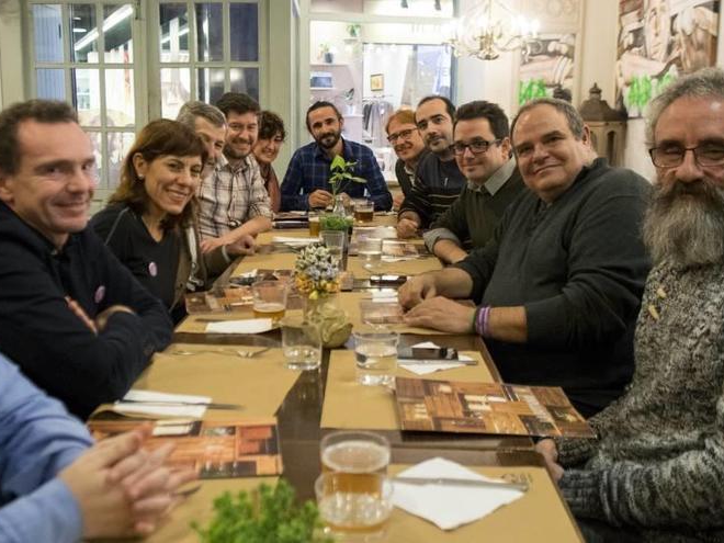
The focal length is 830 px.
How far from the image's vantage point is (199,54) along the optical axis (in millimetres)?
6386

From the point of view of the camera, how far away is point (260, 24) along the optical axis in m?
6.36

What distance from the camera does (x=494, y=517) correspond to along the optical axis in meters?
1.22

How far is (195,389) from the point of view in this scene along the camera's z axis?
5.81ft

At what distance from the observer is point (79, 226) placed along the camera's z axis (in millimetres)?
1864

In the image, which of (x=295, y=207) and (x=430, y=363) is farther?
(x=295, y=207)

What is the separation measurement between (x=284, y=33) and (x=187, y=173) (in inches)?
148

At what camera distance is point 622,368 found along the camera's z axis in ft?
8.09

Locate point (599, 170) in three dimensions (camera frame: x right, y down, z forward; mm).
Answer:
(731, -311, 2602)

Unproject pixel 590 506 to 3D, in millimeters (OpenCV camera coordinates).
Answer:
(473, 486, 1747)

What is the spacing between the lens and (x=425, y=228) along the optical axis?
4.80 meters

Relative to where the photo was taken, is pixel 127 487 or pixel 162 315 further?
pixel 162 315

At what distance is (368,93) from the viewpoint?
7.70 metres

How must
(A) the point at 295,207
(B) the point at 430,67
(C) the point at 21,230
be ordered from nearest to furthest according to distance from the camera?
(C) the point at 21,230 < (A) the point at 295,207 < (B) the point at 430,67

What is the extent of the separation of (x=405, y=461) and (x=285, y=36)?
5386mm

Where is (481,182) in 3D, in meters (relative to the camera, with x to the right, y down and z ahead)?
(0.54, -0.41, 3.84)

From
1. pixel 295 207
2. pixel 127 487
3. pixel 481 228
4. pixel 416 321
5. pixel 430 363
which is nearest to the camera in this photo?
pixel 127 487

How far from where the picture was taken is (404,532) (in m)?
1.18

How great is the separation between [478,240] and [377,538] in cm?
285

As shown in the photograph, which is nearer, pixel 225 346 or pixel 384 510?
pixel 384 510

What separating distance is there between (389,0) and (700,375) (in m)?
6.49

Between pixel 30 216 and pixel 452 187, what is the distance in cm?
325

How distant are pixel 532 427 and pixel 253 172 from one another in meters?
3.46
